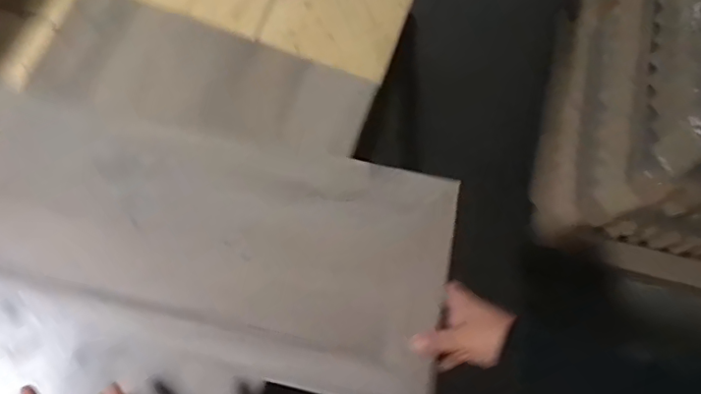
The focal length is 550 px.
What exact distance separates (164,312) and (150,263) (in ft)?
0.17

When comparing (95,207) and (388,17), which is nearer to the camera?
(95,207)

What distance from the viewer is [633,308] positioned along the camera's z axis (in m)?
1.55

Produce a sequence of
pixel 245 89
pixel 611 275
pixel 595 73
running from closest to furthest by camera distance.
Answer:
pixel 245 89 → pixel 595 73 → pixel 611 275

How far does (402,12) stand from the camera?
0.67 metres

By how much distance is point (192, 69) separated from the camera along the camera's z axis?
602 millimetres

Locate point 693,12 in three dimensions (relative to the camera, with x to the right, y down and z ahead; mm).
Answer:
(584, -316, 995)

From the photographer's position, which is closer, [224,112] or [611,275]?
[224,112]

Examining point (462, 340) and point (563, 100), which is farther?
point (563, 100)

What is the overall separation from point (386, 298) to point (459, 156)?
104.5cm

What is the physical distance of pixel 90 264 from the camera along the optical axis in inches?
20.42

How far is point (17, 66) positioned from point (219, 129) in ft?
0.79

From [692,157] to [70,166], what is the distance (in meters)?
0.94

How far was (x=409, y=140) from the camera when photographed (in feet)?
5.16

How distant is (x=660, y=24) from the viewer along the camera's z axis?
109.0 centimetres

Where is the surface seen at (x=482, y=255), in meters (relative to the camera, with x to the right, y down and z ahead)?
(0.379, 0.174, 1.643)

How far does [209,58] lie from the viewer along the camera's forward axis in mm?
605

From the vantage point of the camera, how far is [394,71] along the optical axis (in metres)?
1.54

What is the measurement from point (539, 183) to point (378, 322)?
3.306ft

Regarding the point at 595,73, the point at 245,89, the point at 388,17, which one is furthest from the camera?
the point at 595,73

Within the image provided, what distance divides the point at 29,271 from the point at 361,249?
0.32 metres

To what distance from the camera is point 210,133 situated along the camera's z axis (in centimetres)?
58.6

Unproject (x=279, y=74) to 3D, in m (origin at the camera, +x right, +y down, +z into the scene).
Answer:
(-0.080, -0.135, 0.604)
